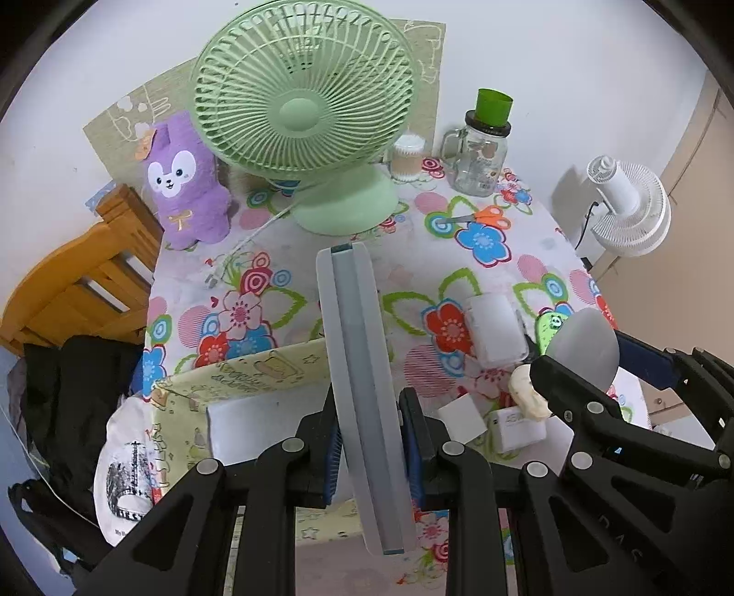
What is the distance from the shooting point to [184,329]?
0.337 metres

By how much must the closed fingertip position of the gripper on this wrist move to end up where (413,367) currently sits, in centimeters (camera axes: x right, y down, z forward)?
(4.9, 1.8, 17.7)

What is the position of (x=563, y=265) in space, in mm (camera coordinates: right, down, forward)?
(308, -87, 366)

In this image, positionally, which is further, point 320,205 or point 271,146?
point 320,205

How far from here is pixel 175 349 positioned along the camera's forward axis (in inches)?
12.78

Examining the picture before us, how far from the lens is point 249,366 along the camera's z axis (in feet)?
0.726

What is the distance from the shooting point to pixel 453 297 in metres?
0.346

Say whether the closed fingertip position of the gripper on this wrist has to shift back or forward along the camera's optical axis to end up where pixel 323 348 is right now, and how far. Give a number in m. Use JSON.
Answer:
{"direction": "forward", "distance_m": 0.096}

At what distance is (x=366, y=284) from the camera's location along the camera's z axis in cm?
9.5

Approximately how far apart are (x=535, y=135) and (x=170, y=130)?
28.40 inches

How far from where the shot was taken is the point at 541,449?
258 millimetres

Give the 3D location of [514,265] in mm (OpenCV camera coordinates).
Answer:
(209, -80, 365)

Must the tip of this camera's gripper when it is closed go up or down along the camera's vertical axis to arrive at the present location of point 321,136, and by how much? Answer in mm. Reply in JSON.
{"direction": "up", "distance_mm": 200}

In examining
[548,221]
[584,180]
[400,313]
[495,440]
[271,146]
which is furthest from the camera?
[584,180]

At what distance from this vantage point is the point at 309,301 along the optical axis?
0.348 metres

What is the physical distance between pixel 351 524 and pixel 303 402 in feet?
0.484

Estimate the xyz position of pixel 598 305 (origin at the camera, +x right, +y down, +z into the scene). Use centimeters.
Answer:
(35.8, -2.3, 33.4)

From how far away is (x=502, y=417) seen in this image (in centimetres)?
25.5

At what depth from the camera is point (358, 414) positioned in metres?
0.090

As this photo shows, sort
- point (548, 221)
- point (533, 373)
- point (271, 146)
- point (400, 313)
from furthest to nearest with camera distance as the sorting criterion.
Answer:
1. point (548, 221)
2. point (400, 313)
3. point (271, 146)
4. point (533, 373)

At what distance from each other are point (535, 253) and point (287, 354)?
1.256 ft

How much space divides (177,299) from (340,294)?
0.387m

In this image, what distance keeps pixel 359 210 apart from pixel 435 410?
292mm

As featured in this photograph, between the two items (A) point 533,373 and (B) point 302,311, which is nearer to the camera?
(A) point 533,373

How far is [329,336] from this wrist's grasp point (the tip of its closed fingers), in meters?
0.049

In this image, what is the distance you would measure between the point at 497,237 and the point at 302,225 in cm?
29.9

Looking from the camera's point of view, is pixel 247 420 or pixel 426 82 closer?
pixel 247 420
